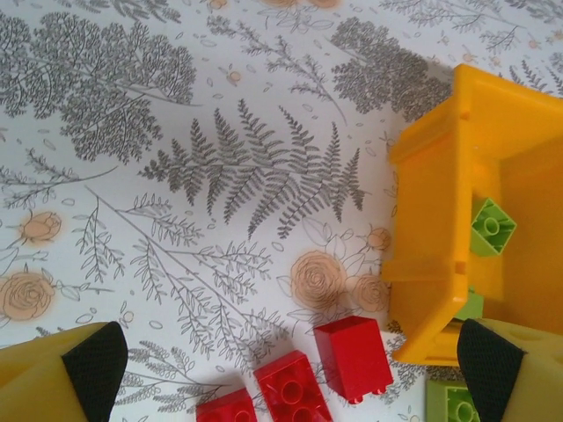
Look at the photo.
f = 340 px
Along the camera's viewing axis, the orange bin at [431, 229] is two hundred three millimetres out.
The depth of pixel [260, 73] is two hundred sixty millimetres.
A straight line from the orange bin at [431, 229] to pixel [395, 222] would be fifty-seven millimetres long.
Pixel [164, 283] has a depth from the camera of two hundred twelve millimetres.
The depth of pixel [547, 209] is two hundred forty-six millimetres.
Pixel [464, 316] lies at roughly two hundred twenty millimetres from the camera.
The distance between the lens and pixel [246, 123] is two hundred forty-eight millimetres.
